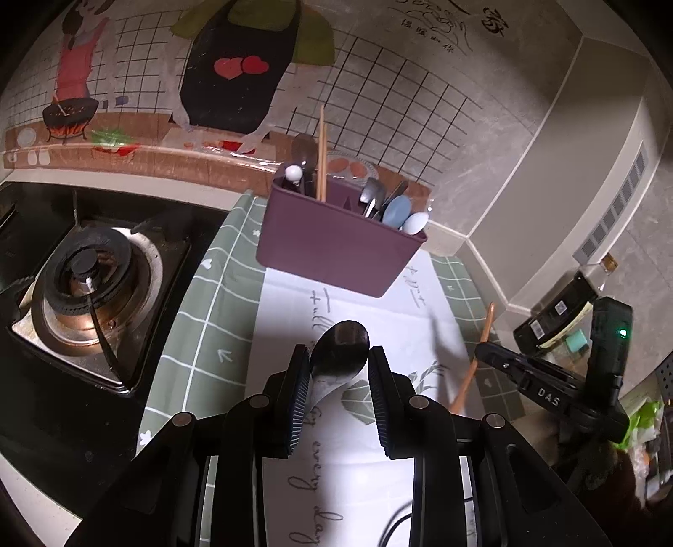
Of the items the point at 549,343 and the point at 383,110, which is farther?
the point at 549,343

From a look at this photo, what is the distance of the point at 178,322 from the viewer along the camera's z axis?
0.20 meters

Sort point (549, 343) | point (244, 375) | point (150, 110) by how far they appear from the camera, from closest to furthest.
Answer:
1. point (244, 375)
2. point (150, 110)
3. point (549, 343)

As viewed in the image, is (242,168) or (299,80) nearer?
(299,80)

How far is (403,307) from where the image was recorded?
1.183 ft

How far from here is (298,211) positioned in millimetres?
261

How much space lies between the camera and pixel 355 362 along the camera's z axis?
4.74 inches

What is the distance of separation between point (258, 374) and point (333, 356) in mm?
130

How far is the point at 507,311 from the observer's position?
391 mm

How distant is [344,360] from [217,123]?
0.41 m

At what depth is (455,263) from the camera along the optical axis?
50.8cm

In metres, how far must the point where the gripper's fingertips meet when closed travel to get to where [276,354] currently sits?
0.13

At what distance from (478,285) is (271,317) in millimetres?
402

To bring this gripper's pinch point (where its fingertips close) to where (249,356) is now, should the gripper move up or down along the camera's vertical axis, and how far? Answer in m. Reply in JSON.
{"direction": "down", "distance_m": 0.032}

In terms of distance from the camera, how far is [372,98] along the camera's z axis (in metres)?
0.32

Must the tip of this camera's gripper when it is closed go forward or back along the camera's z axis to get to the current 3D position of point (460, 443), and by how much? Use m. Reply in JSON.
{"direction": "back", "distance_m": 0.069}

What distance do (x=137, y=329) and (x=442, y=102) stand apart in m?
0.51

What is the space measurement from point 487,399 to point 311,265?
307 mm

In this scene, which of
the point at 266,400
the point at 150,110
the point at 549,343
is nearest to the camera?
the point at 266,400

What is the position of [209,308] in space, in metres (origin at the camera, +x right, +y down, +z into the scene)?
(-0.123, 0.023, 0.228)

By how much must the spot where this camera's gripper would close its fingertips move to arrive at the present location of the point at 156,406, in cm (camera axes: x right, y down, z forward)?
(-13.6, 5.7, 1.4)

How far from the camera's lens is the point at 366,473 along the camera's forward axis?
0.611 ft

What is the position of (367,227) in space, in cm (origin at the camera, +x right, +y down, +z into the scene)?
(3.3, -6.2, 27.4)

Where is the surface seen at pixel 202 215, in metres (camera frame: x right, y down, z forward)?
(-0.189, -0.098, 0.320)

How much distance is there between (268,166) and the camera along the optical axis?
38.8 centimetres

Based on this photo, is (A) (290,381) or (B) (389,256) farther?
(B) (389,256)

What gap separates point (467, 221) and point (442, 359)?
33.0cm
